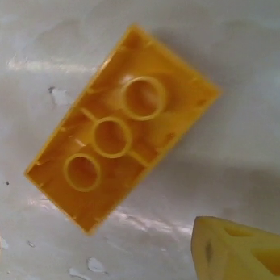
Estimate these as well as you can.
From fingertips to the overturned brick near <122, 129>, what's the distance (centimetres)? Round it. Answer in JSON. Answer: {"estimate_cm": 3}
